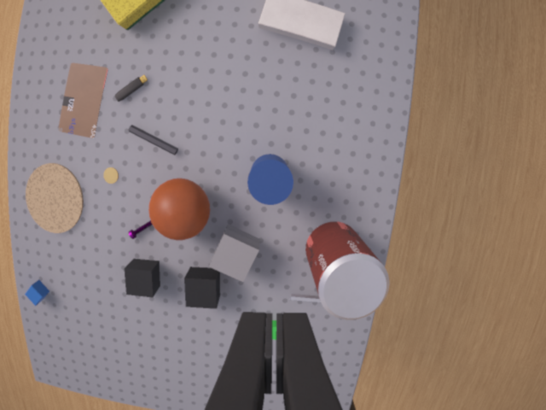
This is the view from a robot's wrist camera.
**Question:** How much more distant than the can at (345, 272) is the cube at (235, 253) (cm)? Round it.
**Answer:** 8 cm

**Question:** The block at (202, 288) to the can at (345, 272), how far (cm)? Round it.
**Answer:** 17 cm

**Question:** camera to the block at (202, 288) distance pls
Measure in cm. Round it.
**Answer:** 41 cm

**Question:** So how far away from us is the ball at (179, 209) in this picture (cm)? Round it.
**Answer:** 36 cm

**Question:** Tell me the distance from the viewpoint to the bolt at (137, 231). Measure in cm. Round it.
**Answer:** 42 cm

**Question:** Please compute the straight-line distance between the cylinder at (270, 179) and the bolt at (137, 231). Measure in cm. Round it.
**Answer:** 18 cm

